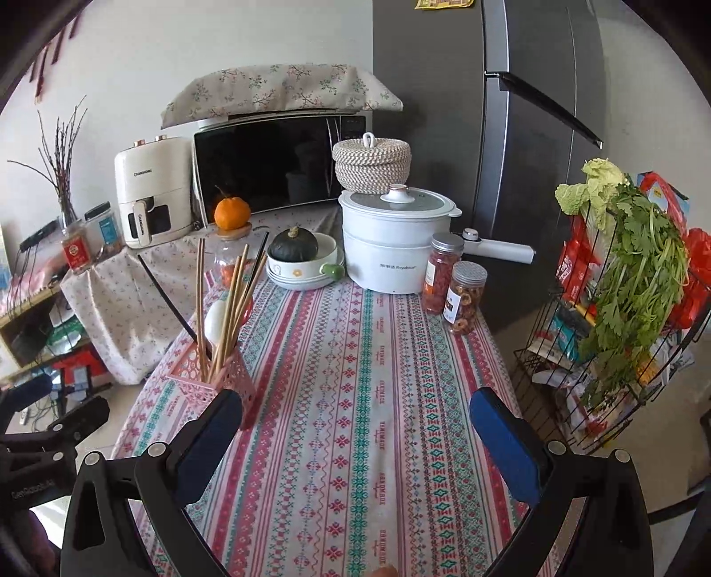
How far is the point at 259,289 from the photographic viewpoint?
55.9 centimetres

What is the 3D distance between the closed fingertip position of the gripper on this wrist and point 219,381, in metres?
0.19

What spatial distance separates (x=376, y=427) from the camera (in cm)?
31.8

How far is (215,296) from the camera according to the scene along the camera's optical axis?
537 mm

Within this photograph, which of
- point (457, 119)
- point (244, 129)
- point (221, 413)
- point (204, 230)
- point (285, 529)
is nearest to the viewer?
point (221, 413)

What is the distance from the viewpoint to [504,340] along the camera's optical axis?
0.87 m

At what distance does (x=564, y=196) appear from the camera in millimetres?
283

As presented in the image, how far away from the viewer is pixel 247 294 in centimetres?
26.9

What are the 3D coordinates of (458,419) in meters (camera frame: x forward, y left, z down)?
(0.321, -0.132, 0.140)

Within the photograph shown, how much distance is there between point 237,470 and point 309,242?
42.8 centimetres

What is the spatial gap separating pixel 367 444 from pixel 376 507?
3.23 inches

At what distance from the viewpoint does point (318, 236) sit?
598 millimetres

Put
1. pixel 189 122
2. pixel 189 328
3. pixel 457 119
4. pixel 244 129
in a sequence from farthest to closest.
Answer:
pixel 457 119 → pixel 244 129 → pixel 189 122 → pixel 189 328

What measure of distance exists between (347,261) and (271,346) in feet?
0.78

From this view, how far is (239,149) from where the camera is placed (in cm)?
51.1

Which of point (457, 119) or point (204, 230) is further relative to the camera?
point (204, 230)

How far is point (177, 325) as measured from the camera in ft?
2.25

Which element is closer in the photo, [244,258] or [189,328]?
[244,258]

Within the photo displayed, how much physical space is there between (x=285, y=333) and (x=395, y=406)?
8.78 inches

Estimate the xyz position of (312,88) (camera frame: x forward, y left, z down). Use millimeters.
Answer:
(480, 105, -526)

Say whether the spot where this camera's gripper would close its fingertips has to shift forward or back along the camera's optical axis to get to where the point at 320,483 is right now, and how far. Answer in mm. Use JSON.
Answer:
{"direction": "forward", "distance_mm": 130}

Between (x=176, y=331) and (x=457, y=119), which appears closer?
(x=457, y=119)

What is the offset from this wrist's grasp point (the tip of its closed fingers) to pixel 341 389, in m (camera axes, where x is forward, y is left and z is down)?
(0.239, 0.023, 0.071)

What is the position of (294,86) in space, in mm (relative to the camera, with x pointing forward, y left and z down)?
(459, 144, -520)

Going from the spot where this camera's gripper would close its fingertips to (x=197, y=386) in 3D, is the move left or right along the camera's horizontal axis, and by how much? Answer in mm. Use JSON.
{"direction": "left", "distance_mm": 172}

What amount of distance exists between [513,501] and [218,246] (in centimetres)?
66.9

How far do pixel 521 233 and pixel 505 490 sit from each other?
0.66 meters
